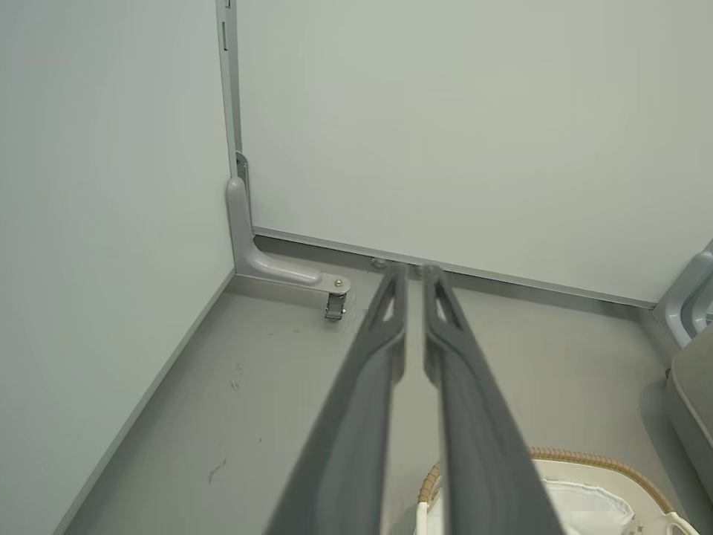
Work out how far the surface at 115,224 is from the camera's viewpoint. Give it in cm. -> 35.1 cm
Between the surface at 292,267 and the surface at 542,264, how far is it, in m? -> 0.487 m
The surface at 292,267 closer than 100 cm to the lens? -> yes
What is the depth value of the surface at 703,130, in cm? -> 49.8 cm
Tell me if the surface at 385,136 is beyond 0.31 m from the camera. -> yes
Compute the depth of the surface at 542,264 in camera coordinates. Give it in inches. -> 27.4 in
